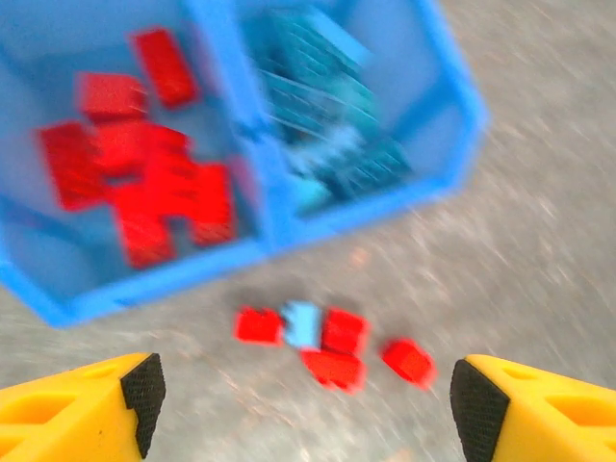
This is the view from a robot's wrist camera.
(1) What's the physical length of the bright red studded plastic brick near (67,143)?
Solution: 6.5 centimeters
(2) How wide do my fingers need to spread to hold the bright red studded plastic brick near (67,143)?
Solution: 3.1 centimeters
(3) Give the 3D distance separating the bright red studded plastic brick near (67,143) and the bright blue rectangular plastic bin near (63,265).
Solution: 9.5 centimeters
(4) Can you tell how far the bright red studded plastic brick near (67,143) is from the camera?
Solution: 28.0 centimeters
